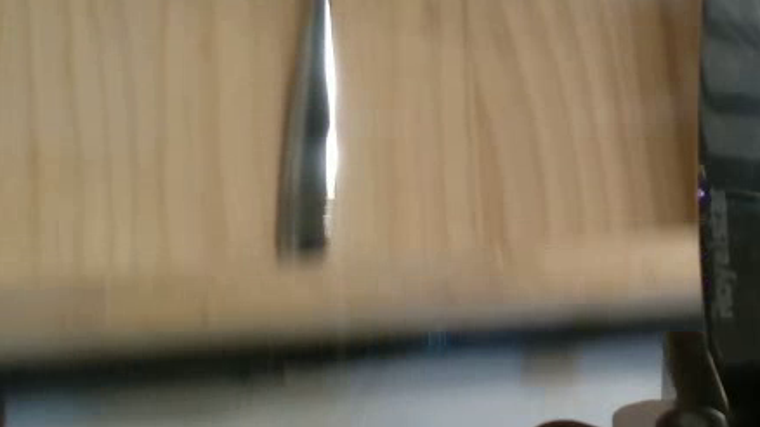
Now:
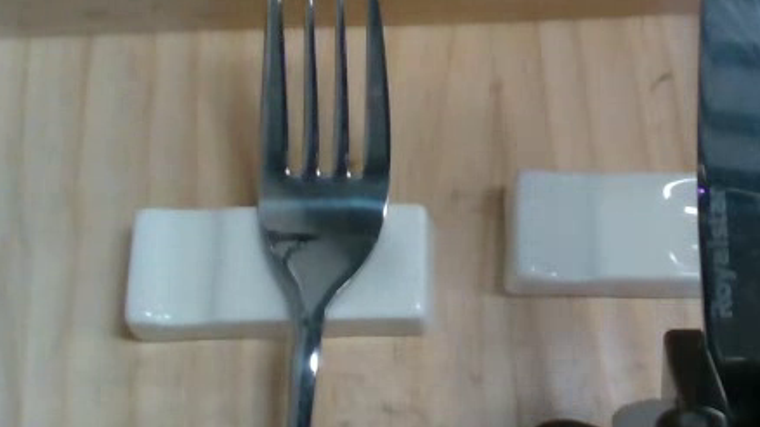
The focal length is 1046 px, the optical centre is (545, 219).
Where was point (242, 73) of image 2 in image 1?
out of view
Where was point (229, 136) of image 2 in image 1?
out of view
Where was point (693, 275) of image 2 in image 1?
out of view
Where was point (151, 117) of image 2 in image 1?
out of view
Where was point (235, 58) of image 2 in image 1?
out of view
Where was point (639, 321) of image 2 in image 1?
out of view
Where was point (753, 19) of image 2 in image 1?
moved
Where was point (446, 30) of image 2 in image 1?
out of view
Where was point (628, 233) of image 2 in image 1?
out of view
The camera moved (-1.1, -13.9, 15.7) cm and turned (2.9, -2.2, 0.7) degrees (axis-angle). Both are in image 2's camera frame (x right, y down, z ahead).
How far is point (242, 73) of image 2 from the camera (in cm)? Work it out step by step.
Same point in image 1: out of view, so can't triangulate
Depth by eye ≈ 30.2 cm
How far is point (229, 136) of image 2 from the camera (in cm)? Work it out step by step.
Same point in image 1: out of view, so can't triangulate
Depth by eye ≈ 29.6 cm
